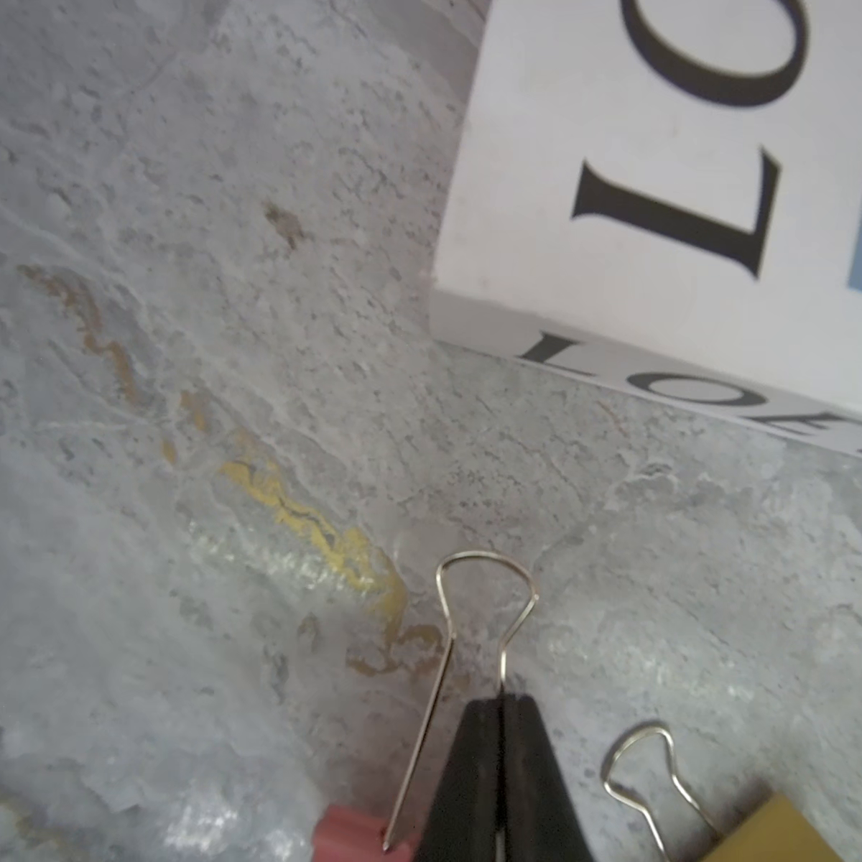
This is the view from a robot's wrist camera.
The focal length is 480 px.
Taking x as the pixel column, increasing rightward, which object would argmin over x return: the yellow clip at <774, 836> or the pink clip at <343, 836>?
The pink clip.
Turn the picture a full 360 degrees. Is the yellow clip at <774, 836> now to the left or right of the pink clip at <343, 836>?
Right.
